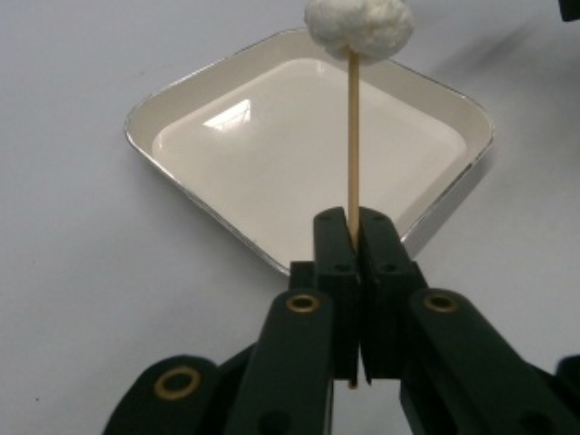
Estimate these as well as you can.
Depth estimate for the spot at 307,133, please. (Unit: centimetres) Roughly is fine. 22 centimetres
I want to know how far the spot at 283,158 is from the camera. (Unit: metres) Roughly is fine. 0.21 metres
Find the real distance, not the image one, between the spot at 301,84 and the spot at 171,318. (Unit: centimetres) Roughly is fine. 16 centimetres
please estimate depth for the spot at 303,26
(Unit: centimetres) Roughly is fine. 30 centimetres
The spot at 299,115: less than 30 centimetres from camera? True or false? true
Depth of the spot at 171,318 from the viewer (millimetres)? 155 millimetres
